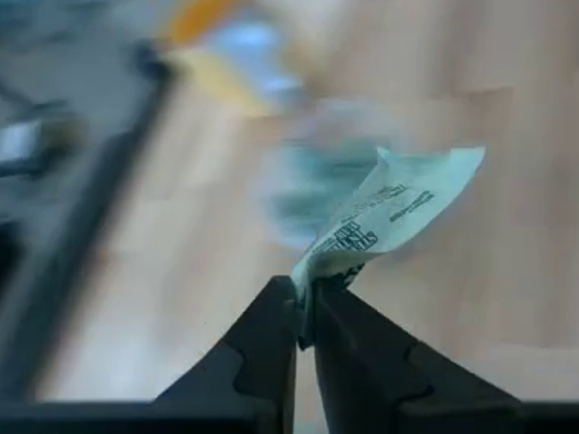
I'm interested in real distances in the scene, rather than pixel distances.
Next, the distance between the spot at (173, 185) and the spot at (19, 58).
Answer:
380.1 cm
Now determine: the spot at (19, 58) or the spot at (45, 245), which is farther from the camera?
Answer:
the spot at (19, 58)
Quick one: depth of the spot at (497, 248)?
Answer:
25.4 cm
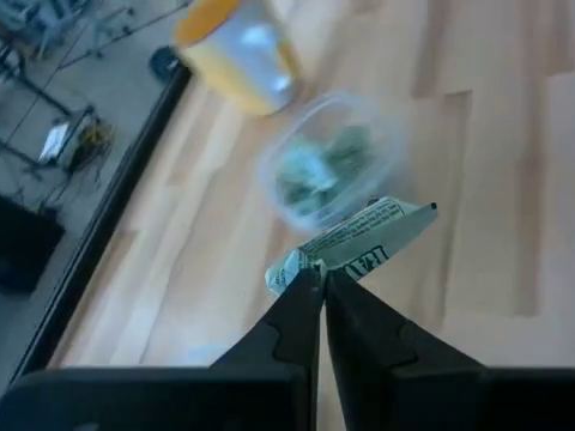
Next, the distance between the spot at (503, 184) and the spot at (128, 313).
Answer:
31.4 cm
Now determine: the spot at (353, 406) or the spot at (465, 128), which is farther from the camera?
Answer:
the spot at (465, 128)
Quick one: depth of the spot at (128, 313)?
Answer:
34.8 cm
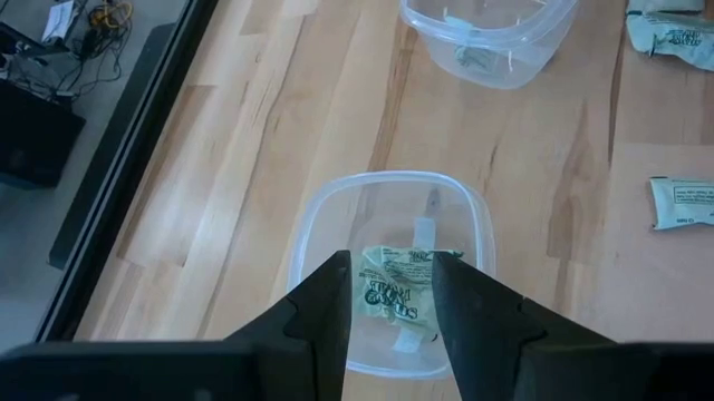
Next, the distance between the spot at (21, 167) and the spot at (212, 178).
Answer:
245.2 cm
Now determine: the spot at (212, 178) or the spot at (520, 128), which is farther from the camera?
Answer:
the spot at (212, 178)
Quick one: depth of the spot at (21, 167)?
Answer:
198.7 cm
